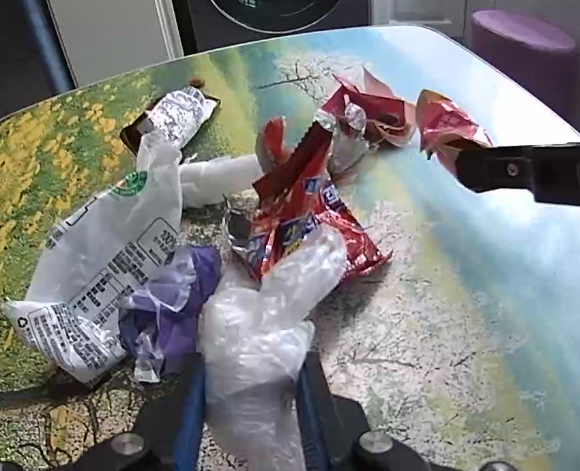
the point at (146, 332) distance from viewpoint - 16 centimeters
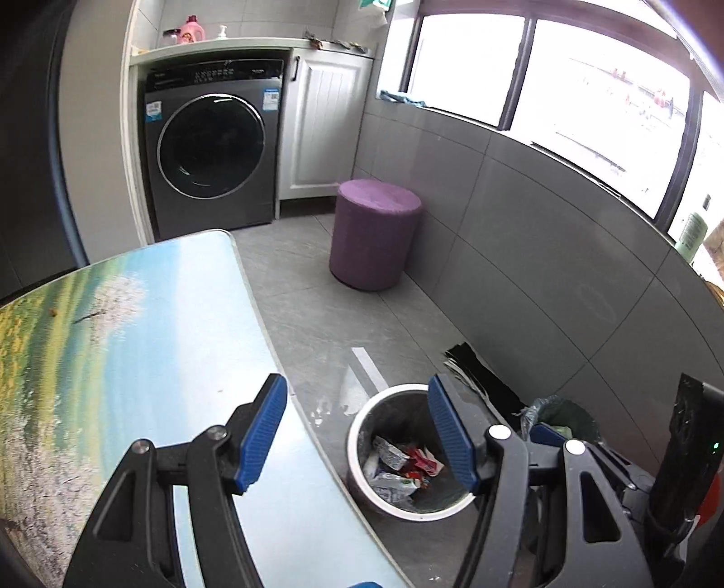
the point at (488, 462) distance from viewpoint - 6 centimeters
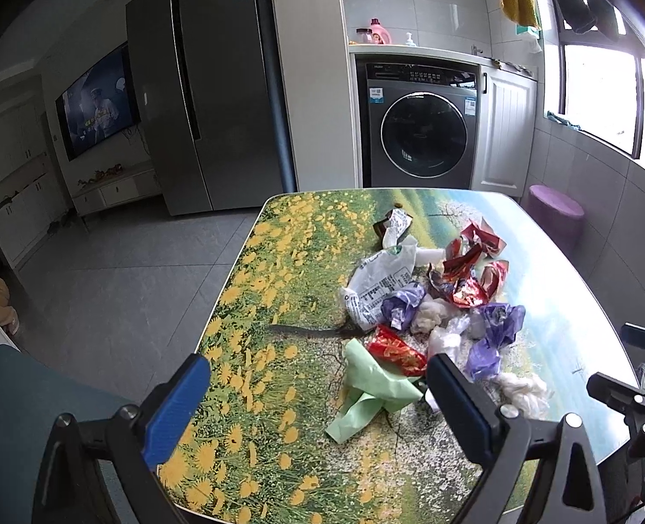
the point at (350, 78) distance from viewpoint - 106 centimeters
